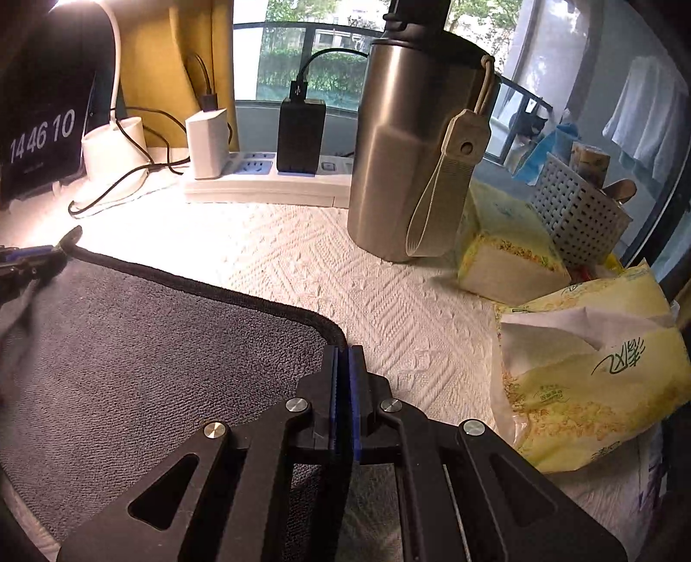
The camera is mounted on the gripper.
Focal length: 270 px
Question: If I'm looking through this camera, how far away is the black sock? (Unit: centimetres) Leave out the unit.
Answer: black sock not found

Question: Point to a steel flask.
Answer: x=414, y=143

